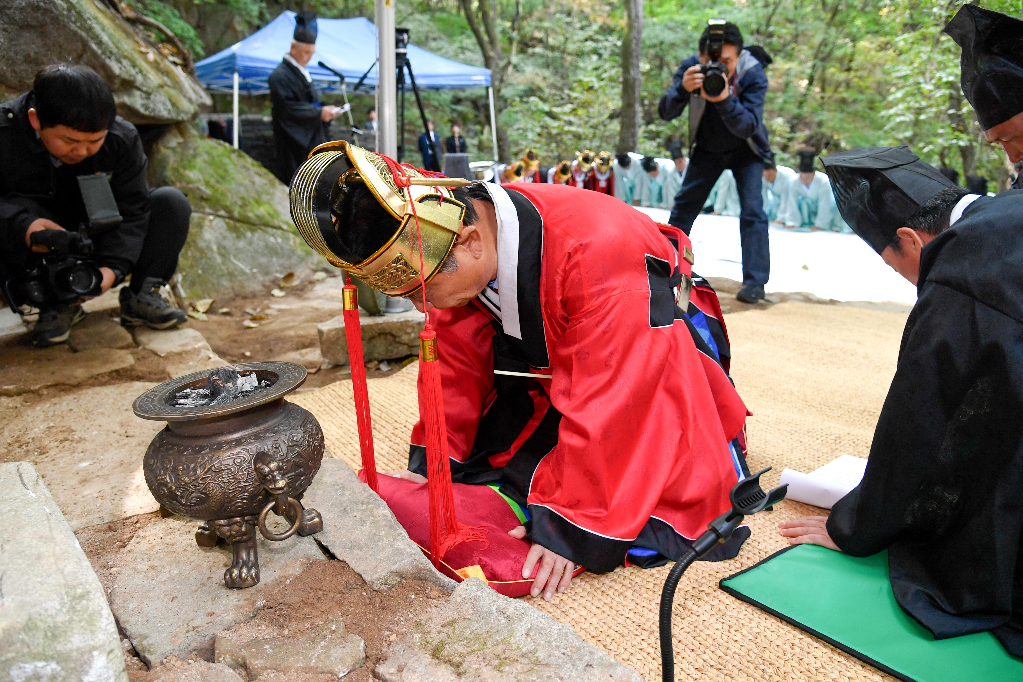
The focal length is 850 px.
Operator: I need the width of the gold ceremonial crown located at (395, 198).
[A] 0.12m
[B] 0.21m
Robot: [B] 0.21m
Operator: how wide the black gat hat located at (881, 189) is?
[A] 0.40m
[B] 0.20m
[C] 0.10m
[D] 0.05m
Robot: [B] 0.20m
Operator: how long the red tassel cord located at (434, 420) in real life
[A] 0.74m
[B] 1.28m
Robot: [A] 0.74m
Operator: Do you think the red tassel cord located at (434, 420) or the camera held to face located at (715, 63) is closer to the camera?
[A] the camera held to face
[B] the red tassel cord
Robot: [B] the red tassel cord
